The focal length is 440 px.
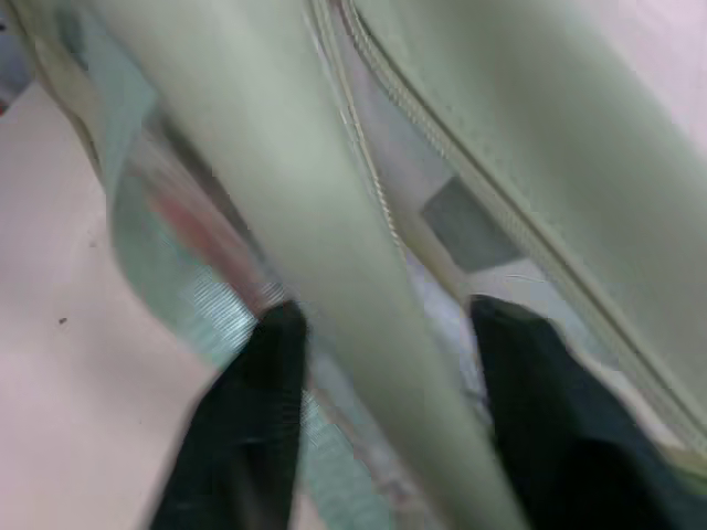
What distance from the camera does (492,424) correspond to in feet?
0.257

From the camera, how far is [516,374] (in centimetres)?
7.3

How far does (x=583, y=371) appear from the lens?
0.226 ft

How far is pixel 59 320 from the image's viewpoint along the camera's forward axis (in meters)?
0.178

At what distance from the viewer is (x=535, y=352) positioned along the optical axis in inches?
2.85

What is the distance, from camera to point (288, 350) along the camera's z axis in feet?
0.250

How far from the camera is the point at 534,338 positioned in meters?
0.074

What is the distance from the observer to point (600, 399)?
0.064 m

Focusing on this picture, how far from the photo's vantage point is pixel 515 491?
0.072 metres
